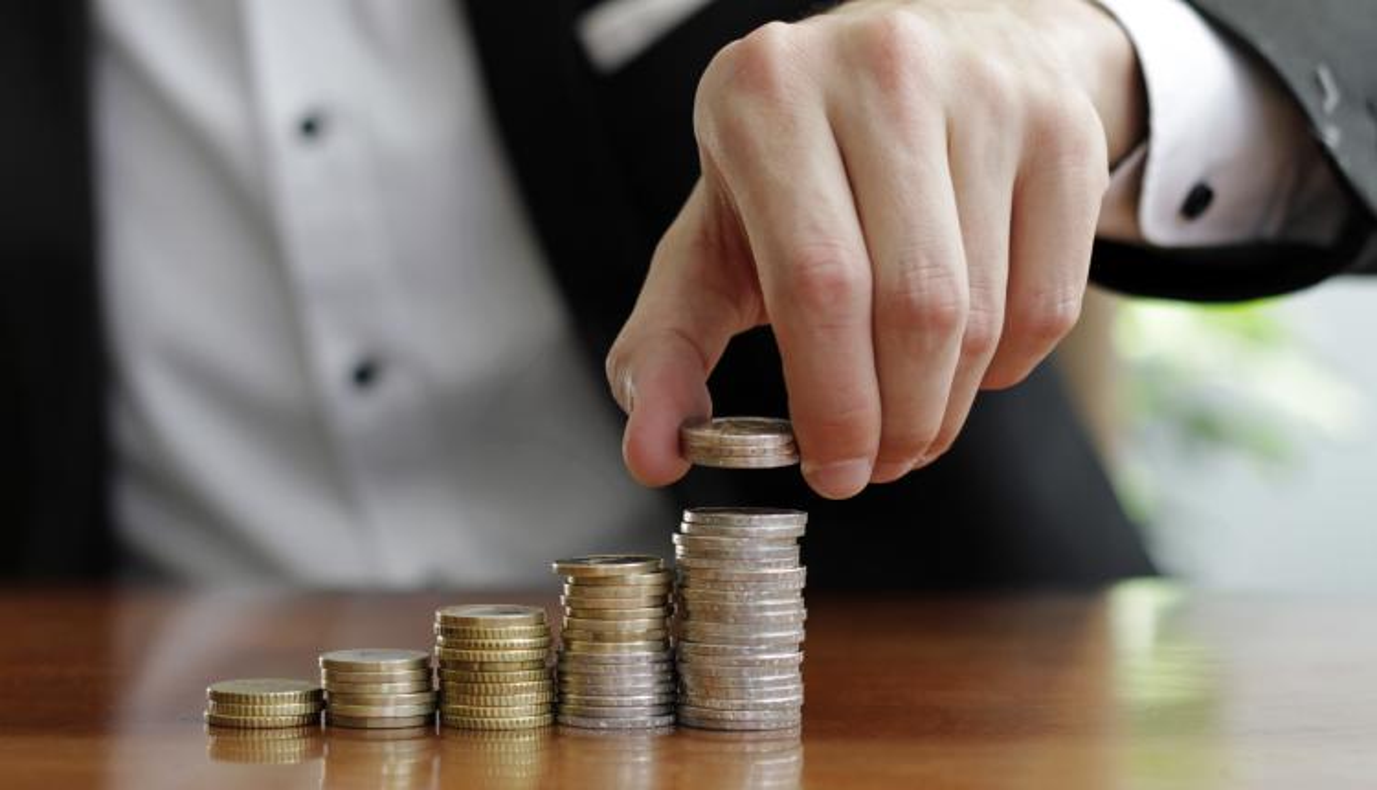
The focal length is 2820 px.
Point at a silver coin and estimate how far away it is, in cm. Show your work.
Pixel: (742, 722)
Opposite edges: (680, 722), (801, 724)
Span in pixels = √((801 − 680)² + (724 − 722)²) = 121 px
Real span ≈ 2.5 cm
Depth = focal length × real span ÷ span in pixels = 2820 × 2.5 ÷ 121 = 58.3 cm
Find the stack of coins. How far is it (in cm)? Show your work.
Pixel: (740, 618)
Opposite edges: (740, 507), (740, 728)
Span in pixels = 728 − 507 = 221 px
Real span ≈ 4.5 cm
Depth = focal length × real span ÷ span in pixels = 2820 × 4.5 ÷ 221 = 57.4 cm
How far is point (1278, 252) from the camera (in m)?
0.84
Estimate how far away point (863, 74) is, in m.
0.59
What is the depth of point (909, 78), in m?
0.59
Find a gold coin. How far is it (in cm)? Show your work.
Pixel: (265, 691)
Opposite edges: (206, 691), (322, 691)
Span in pixels = 322 − 206 = 116 px
Real span ≈ 2.4 cm
Depth = focal length × real span ÷ span in pixels = 2820 × 2.4 ÷ 116 = 58.3 cm
